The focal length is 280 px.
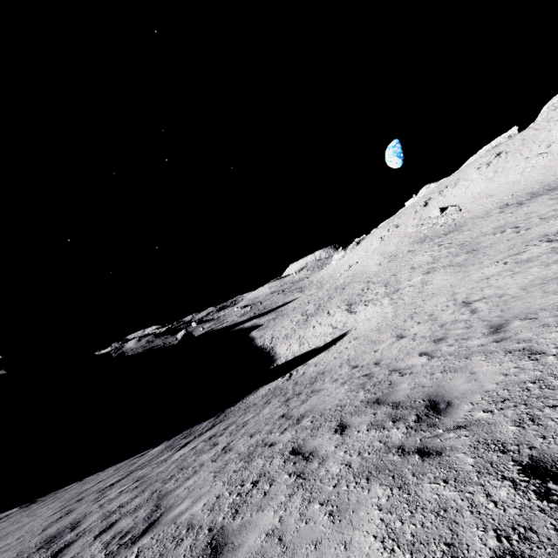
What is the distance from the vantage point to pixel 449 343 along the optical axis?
816 centimetres

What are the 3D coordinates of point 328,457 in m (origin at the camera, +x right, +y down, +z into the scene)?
(0.85, 3.08, 4.82)

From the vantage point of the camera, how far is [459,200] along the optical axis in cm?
4984

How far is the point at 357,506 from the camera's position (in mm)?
3285

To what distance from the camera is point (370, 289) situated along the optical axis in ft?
117

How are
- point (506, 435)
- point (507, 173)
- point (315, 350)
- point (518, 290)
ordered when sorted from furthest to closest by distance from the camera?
point (507, 173) > point (315, 350) > point (518, 290) > point (506, 435)

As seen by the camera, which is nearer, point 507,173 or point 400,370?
point 400,370

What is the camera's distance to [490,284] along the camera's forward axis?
1291 centimetres

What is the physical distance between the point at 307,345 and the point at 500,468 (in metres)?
27.0

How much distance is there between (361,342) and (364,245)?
59.3 meters

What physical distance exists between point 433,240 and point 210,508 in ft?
146

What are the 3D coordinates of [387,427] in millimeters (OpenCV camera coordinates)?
(1907, 2612, 4902)

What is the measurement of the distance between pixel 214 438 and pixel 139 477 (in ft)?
9.25

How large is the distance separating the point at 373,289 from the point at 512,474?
33.0m

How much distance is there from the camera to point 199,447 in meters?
10.9

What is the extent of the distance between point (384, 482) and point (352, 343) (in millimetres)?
16377

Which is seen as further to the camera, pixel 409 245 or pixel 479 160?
pixel 479 160

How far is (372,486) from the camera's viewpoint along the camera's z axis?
351 centimetres

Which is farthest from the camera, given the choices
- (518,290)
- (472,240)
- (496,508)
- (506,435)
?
(472,240)

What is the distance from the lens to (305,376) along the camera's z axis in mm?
17672

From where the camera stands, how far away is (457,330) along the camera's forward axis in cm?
902

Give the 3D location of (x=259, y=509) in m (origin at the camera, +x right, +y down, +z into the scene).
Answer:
(-0.30, 3.48, 4.21)

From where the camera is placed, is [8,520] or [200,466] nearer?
[200,466]
